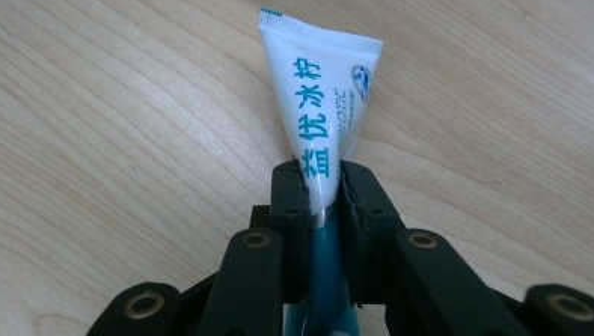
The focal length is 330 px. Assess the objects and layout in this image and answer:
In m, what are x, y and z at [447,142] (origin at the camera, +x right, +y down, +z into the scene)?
(0.060, -0.010, 0.132)

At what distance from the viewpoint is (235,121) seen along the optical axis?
0.130 m

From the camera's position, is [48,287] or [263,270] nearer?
[263,270]

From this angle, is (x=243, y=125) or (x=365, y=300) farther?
(x=243, y=125)

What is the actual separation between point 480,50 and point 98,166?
6.46 inches

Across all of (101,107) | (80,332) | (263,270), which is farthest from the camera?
(101,107)

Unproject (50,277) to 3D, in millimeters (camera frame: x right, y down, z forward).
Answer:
(-86, 39, 112)

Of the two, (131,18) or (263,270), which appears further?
(131,18)

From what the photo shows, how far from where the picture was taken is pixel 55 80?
0.131 metres

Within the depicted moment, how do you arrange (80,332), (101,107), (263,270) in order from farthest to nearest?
(101,107) → (80,332) → (263,270)

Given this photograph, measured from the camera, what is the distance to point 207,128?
5.07 inches

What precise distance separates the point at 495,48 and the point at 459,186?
6.5 cm

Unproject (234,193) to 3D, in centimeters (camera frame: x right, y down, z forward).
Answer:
(-2.4, 1.0, 12.3)

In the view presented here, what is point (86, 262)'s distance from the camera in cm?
11.4

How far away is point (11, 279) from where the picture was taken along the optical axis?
0.111 metres

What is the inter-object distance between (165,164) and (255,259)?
0.077m

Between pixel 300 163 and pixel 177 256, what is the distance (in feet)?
0.201

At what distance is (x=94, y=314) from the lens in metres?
0.110

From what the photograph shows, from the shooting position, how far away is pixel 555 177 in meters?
0.130

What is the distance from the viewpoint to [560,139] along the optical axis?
0.134 m

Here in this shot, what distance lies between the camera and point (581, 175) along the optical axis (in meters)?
0.131

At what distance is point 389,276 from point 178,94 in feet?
0.346

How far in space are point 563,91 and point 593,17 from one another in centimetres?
4.2
